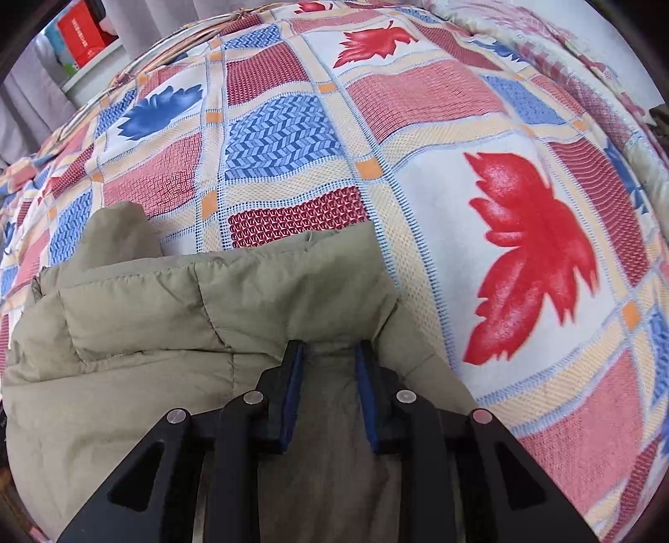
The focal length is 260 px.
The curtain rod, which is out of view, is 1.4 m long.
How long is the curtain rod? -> The curtain rod is 1.4 m long.
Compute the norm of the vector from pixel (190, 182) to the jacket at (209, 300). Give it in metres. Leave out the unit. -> 0.139
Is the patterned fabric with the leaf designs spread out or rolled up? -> spread out
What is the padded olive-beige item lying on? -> the leaf-patterned bed cover
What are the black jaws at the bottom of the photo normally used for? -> They are used to grip and pick up objects.
